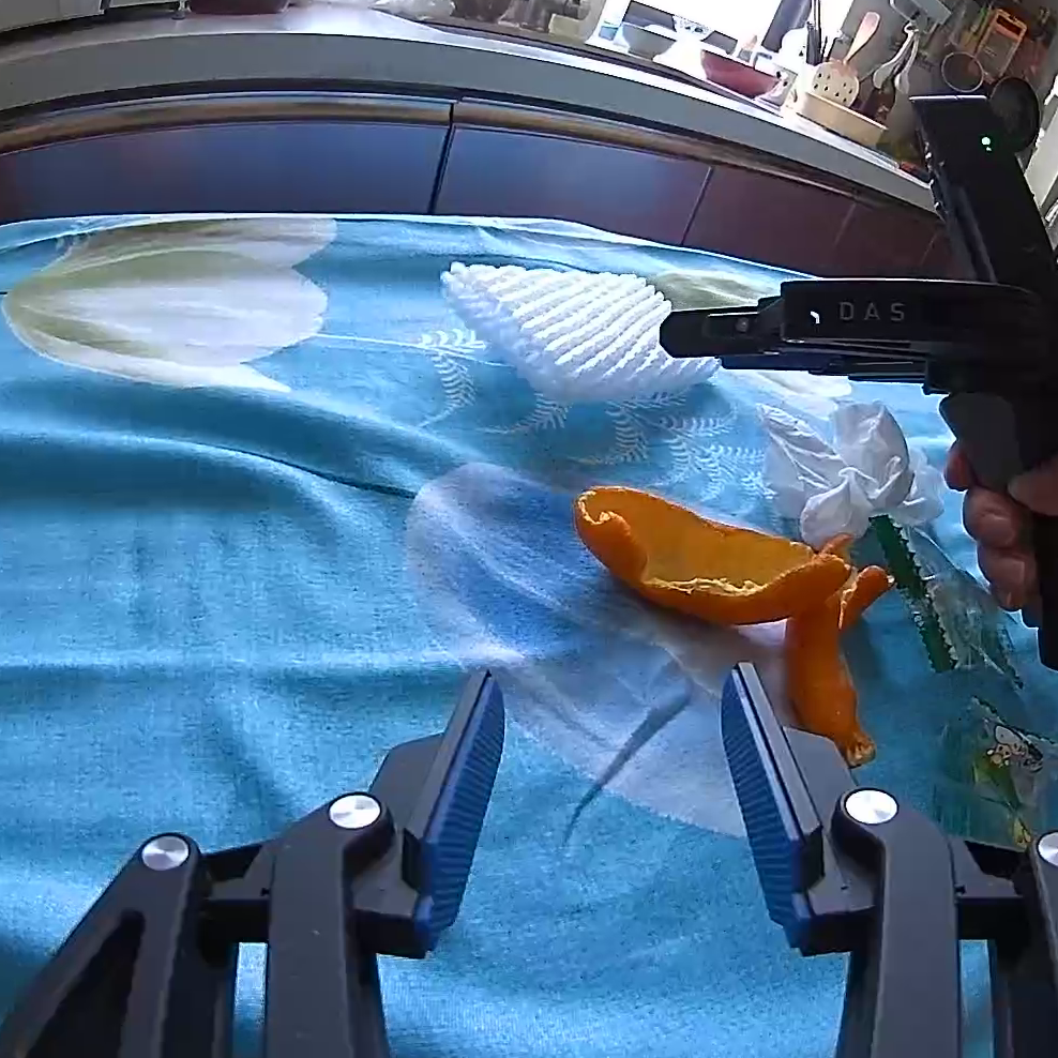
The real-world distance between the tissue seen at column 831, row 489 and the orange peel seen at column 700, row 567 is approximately 0.074 meters.
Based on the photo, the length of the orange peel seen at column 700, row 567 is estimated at 0.073 meters.
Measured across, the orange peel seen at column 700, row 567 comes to 0.029 meters.
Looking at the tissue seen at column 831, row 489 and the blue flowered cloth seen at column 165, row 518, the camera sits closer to the blue flowered cloth.
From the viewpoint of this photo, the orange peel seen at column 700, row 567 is 0.190 meters away.
